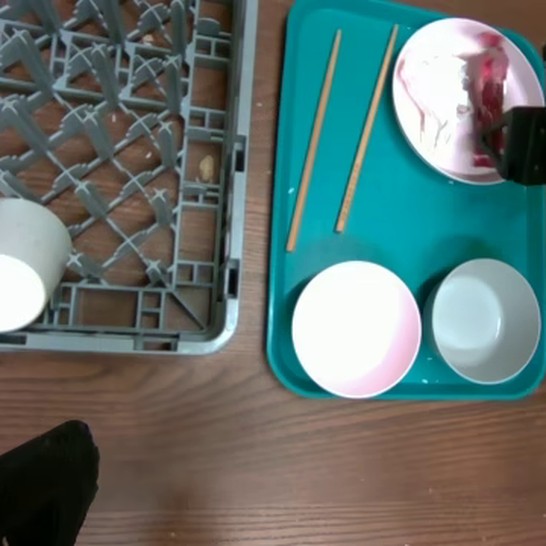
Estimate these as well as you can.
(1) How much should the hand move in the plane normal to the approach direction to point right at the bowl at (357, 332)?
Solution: right 21 mm; down 181 mm
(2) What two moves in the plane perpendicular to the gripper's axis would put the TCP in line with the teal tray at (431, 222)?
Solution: right 102 mm; down 107 mm
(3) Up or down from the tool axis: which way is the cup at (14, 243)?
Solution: down
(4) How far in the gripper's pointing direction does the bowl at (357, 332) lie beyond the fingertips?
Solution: ~321 mm
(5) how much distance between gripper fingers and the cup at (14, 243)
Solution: ~311 mm
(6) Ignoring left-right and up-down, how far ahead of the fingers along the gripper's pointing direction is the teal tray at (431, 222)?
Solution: ~421 mm
